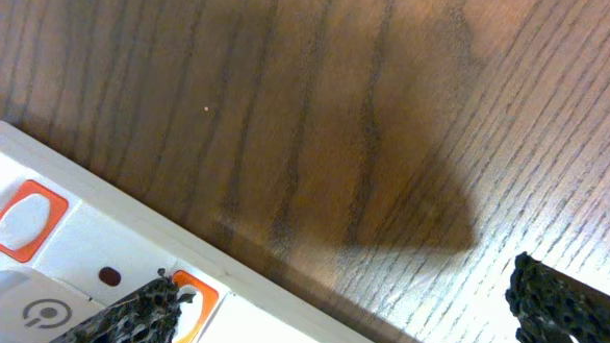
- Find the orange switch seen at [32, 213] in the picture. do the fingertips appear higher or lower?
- lower
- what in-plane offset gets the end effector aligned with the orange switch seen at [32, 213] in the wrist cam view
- left by 8.9 cm, then up by 2.0 cm
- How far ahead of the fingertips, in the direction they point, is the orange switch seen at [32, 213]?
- 1.4 cm
